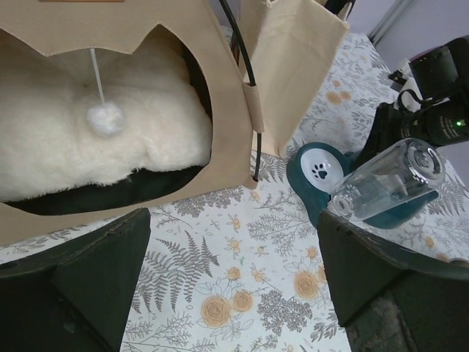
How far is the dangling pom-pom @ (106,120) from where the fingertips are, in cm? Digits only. 24.0
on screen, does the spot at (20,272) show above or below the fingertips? below
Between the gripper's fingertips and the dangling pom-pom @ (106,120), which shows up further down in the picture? the gripper's fingertips
